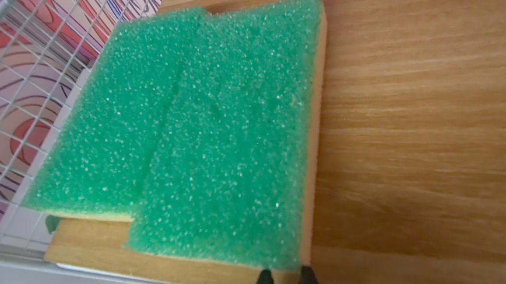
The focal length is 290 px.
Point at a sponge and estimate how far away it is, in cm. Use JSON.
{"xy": [229, 187], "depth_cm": 11.1}
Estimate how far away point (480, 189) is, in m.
0.098
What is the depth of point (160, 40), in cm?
16.9
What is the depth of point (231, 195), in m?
0.109
